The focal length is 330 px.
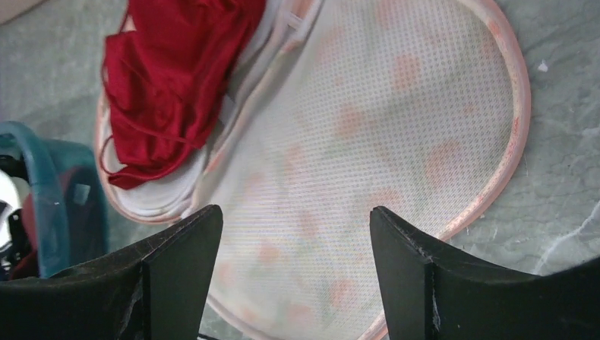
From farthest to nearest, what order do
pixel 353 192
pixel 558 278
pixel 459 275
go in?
pixel 353 192
pixel 459 275
pixel 558 278

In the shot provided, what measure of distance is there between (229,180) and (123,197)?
0.432 feet

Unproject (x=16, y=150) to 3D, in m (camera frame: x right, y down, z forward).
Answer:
(-0.425, -0.030, 0.499)

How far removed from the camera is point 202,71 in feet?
0.84

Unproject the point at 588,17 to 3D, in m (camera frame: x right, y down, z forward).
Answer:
(0.145, -0.076, 0.160)

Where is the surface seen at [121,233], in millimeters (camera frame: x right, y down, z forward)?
(-228, 82, 426)

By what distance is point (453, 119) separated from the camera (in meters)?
0.20

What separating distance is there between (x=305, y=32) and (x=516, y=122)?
6.23 inches

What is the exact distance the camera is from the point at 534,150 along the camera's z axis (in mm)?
176

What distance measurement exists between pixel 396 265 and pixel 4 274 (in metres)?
0.63

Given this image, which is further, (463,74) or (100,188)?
(100,188)

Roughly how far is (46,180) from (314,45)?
0.32 meters

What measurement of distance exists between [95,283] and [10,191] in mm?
553

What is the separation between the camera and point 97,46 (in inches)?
16.90

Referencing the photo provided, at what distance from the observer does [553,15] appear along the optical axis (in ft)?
0.55

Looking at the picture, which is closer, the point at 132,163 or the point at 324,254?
the point at 324,254

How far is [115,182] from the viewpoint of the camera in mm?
339

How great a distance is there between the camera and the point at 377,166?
0.735 ft

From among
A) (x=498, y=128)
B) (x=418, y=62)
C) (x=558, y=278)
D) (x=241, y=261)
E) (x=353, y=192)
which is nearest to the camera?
(x=558, y=278)

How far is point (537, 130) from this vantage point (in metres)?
0.17

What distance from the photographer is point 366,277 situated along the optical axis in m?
0.24

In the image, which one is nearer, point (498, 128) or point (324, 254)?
point (498, 128)

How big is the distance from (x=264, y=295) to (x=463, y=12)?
260 mm
